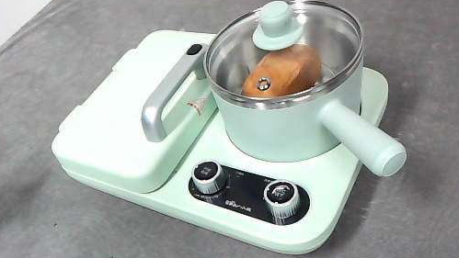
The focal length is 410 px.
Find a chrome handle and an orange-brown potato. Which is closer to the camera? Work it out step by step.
Chrome handle: pixel (190, 62), depth ≈ 47.1 cm
Orange-brown potato: pixel (292, 67), depth ≈ 40.4 cm
Comparison: 40.4 < 47.1
Closer to the camera: orange-brown potato
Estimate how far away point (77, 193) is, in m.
0.57
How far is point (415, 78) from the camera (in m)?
0.54
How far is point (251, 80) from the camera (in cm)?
41.5
